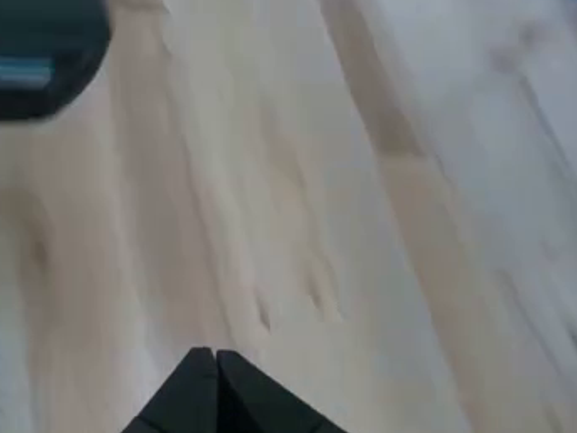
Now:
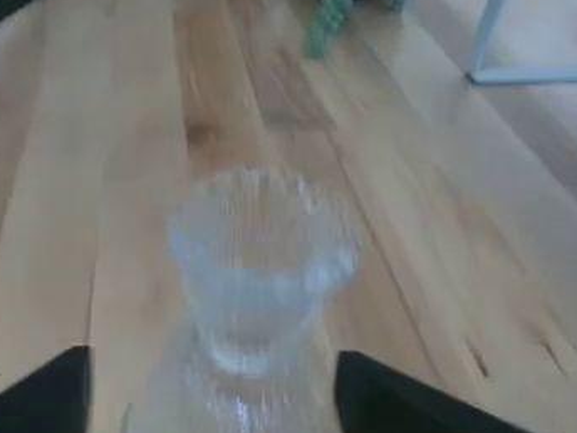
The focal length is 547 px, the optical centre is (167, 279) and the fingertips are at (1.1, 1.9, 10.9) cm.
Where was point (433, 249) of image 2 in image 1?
[241, 191]
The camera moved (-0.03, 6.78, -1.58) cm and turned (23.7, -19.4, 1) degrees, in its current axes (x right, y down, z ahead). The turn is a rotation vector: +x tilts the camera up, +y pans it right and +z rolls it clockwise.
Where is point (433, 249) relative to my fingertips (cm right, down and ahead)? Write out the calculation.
In image 1: (241, 191)
Lens distortion: small
With the camera's turn undone = (241, 191) rotated by (-23.7, 19.4, -1) degrees = (454, 423)
Disparity in y = 423 - 249 = 174 px
Pixels from centre = 423 - 279 = 144 px
Depth = (focal length * move down - pixels from centre * move ahead) / disparity = (547 * 6.78 - 144 * (-1.58)) / 174 = (3708.66 - (-227.52)) / 174 = 3936.18 / 174 = 22.6 cm
Right of the camera = (x - centre x) * depth / focal length = (433 - 167) * 22.6 / 547 = 11.0 cm
Down from the camera = (y - centre y) * depth / focal length = (249 - 279) * 22.6 / 547 = -1.2 cm
From the fingertips = (right, down, depth) - fingertips = (11.0, -1.2, 22.6) - (1.1, 1.9, 10.9) = (9.9, -3.1, 11.7) cm
Is that point where the fingertips would close? no
